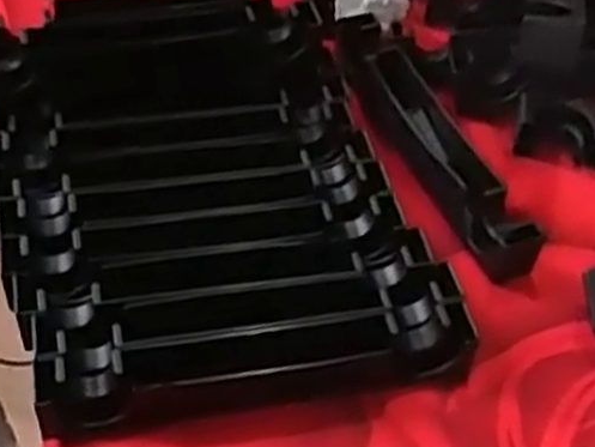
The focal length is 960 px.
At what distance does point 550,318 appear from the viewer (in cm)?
48.8

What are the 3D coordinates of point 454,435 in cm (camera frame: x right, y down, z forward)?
(7.0, 9.5, 42.9)

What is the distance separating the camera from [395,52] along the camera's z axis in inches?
23.45

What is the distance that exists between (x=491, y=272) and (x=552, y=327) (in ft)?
0.14

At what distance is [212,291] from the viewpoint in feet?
1.45

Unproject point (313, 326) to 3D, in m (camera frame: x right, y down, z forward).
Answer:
(0.007, 0.047, 0.434)

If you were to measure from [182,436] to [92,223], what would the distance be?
0.383 feet

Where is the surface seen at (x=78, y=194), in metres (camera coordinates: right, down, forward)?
(-0.110, -0.014, 0.478)

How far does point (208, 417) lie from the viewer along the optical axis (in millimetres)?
428

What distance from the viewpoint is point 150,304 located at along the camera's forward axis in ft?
1.42

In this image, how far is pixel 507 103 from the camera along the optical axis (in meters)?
0.59

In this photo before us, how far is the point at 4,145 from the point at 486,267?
0.852 ft

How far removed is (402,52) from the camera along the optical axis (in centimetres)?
60.9

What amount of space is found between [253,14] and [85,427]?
25.8 cm

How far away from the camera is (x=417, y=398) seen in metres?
0.44

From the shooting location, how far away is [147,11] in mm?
533
